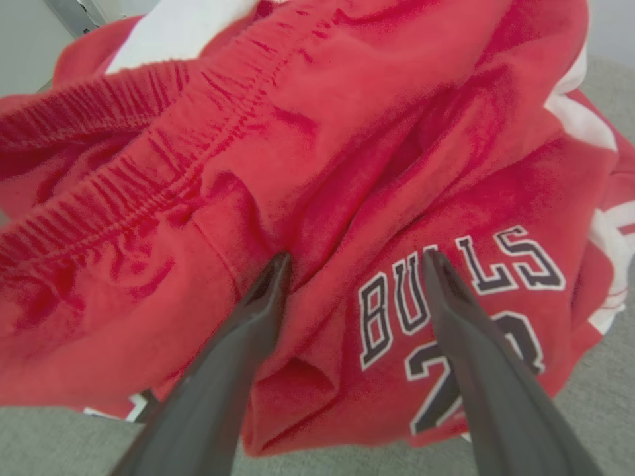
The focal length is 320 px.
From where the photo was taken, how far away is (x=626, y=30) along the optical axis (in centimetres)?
27.5

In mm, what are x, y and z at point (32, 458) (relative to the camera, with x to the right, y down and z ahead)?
(-118, 91, 134)

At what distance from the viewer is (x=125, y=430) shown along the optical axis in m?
0.132

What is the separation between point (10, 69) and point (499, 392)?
799 mm

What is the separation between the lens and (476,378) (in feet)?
0.214

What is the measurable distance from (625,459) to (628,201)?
0.323 ft

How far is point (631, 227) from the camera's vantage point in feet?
0.333

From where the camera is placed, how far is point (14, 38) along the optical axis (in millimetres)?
571

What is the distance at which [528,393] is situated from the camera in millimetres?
56

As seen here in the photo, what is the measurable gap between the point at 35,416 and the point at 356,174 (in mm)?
168

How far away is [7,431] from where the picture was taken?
14.1 cm

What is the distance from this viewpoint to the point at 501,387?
60 mm

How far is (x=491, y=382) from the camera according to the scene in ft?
0.203

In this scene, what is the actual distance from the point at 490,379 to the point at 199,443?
0.058 meters

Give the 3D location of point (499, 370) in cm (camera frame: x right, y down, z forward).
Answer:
(3.8, 2.8, 6.2)

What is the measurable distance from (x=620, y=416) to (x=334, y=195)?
0.464ft

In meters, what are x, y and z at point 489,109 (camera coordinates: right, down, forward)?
(0.057, -0.043, 0.102)
